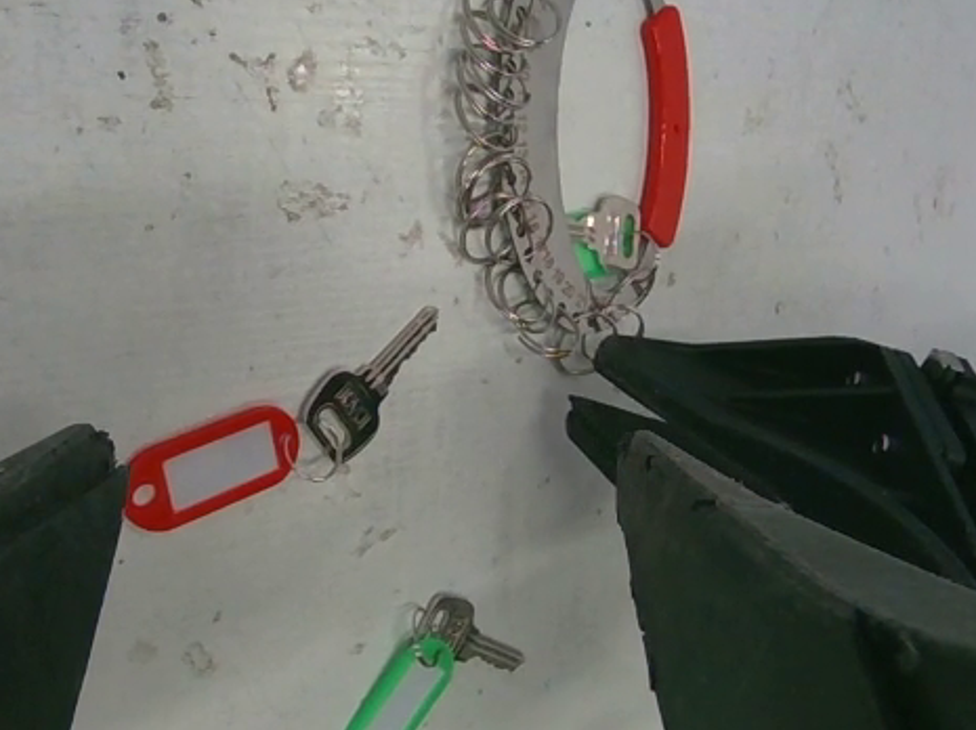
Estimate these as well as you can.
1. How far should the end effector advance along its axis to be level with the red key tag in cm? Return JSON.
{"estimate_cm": 3.8}
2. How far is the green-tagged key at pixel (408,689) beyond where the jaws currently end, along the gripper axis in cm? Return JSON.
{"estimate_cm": 1.3}
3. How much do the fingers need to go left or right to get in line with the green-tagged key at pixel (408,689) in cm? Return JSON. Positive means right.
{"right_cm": 0.9}
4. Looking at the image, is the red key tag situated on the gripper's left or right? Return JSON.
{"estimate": "left"}
